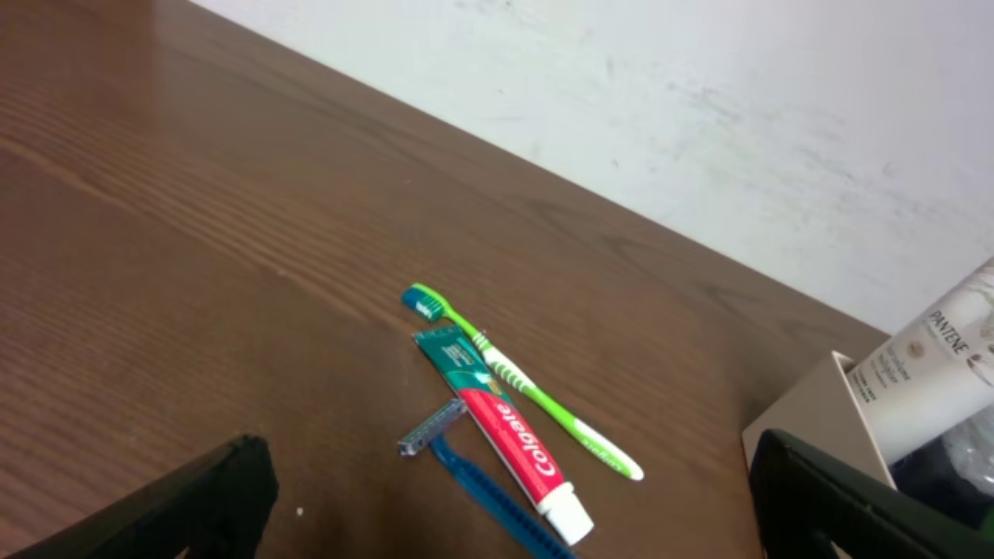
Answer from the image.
axial distance tip to the toothbrush at (423, 297) (cm): 22.3
the white tube approach depth from the jaw tips (cm): 13.7
lateral move to align with the white tube (cm; use signs: + is right): +21.7
